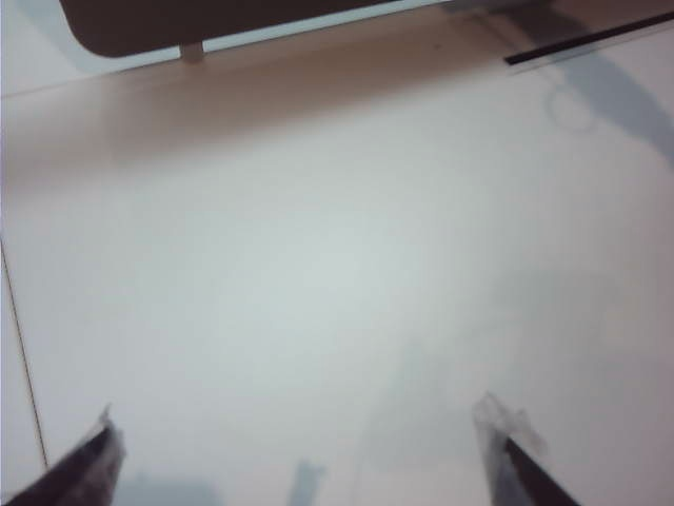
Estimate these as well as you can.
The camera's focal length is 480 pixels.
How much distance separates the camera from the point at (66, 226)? about 14.6 in
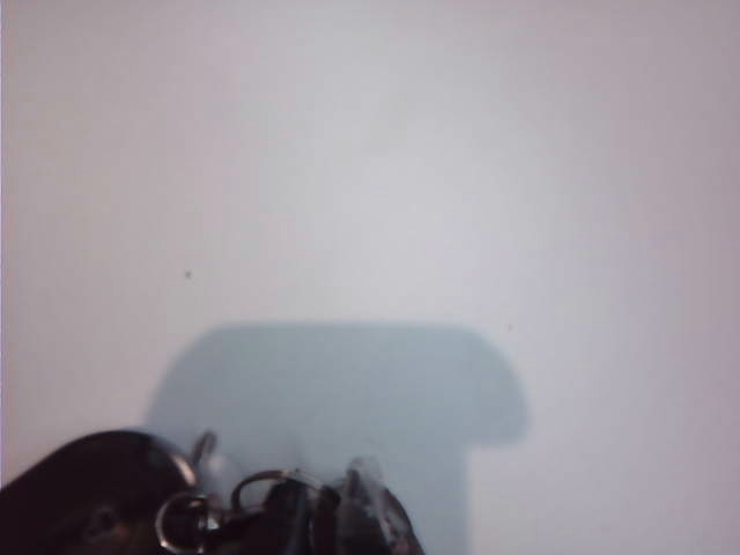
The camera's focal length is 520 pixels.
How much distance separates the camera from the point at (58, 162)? about 5.1 in
